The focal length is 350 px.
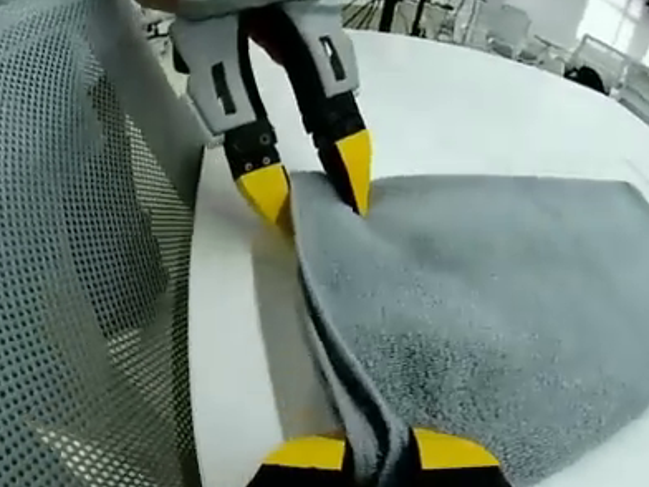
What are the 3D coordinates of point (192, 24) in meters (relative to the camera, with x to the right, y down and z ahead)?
(-0.067, -0.107, 0.137)

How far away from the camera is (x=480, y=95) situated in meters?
0.43

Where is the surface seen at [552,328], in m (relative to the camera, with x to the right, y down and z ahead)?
(0.114, 0.041, 0.146)

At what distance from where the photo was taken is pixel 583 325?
0.15 meters

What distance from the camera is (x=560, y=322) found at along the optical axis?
0.15m

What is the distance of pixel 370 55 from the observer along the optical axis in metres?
0.50

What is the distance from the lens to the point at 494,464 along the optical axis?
0.07 meters

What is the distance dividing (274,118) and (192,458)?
0.27 meters

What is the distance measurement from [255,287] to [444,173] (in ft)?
0.57

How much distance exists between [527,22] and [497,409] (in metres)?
3.80

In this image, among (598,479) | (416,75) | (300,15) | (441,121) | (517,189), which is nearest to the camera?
(598,479)

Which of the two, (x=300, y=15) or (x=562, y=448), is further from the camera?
(x=300, y=15)

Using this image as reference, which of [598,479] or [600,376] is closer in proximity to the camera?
[598,479]

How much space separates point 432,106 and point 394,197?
21.4 cm

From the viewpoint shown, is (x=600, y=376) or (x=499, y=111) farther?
(x=499, y=111)

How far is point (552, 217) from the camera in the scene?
0.20m

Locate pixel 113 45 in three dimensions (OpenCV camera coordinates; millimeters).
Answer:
(-134, -124, 162)

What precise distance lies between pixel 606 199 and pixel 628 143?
0.45 m

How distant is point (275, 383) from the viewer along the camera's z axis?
0.14 m

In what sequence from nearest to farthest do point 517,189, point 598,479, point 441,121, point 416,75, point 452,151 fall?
point 598,479 < point 517,189 < point 452,151 < point 441,121 < point 416,75

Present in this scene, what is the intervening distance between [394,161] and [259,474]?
0.23m

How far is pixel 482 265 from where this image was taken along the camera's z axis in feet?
0.57

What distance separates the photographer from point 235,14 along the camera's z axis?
0.14 metres
